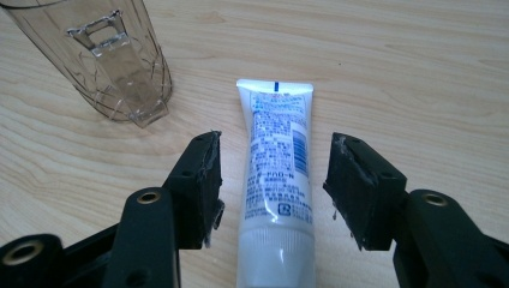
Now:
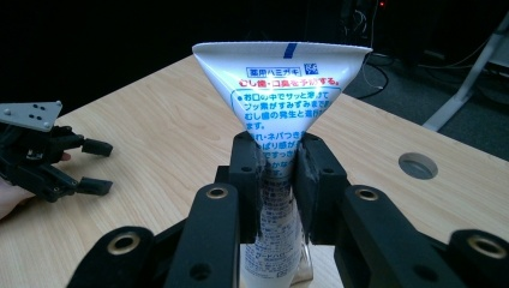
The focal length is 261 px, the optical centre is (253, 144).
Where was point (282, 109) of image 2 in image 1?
moved
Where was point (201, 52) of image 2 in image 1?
moved
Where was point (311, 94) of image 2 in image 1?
moved
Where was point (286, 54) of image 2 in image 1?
moved
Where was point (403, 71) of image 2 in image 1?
out of view
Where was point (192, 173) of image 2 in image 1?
[20, 66]
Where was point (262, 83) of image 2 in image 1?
moved
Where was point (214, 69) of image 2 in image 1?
moved
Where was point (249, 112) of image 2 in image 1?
moved
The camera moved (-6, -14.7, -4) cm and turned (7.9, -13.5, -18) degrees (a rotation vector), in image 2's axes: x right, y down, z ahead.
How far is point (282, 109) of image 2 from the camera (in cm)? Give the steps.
In image 1: it moved, so can't triangulate
Depth ~ 9.2 cm
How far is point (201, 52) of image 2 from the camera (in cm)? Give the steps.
In image 1: it moved, so can't triangulate
Depth ~ 9.2 cm
